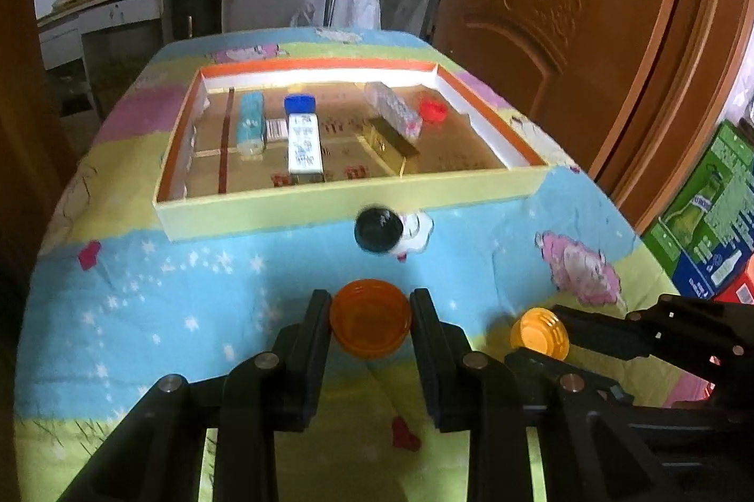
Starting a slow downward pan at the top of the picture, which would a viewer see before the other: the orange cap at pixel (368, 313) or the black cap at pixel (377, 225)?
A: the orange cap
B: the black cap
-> B: the black cap
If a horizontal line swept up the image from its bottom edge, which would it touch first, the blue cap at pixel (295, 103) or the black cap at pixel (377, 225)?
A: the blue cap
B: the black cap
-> B: the black cap
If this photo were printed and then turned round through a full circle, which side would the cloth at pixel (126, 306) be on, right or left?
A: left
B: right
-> A: left
